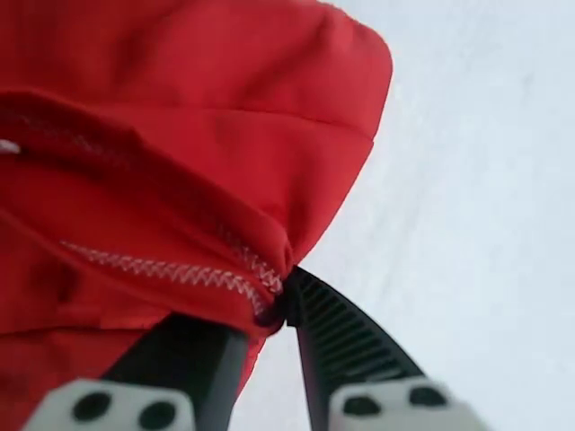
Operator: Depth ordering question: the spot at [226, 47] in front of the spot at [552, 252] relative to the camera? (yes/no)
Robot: yes
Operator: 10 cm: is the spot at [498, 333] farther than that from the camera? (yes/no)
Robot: yes
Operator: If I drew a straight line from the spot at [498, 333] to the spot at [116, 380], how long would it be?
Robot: 20.8 cm
